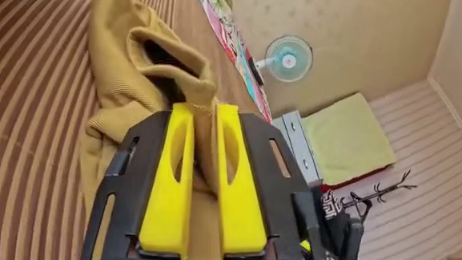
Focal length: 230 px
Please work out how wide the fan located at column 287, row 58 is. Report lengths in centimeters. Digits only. 51
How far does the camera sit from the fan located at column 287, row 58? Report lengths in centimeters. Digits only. 237
